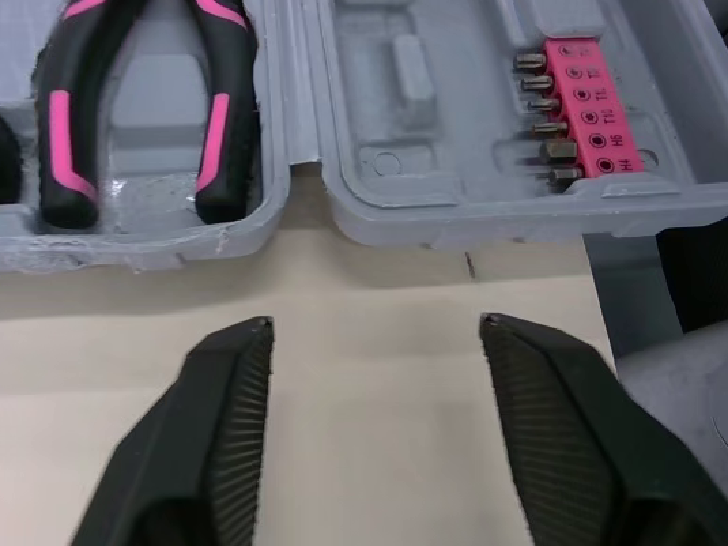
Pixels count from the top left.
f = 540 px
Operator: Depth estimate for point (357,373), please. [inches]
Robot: The distance from the camera to point (357,373) is 5.3 inches.
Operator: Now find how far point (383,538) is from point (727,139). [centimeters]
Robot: The 3D distance between point (727,139) and point (383,538) comes to 13.4 centimeters.
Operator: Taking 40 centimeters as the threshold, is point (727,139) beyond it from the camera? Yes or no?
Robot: no
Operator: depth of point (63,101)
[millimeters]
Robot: From the lens, point (63,101) is about 132 millimeters away.
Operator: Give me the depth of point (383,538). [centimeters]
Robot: The distance from the camera to point (383,538) is 11.8 centimeters.
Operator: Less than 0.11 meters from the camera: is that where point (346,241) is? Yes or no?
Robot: no
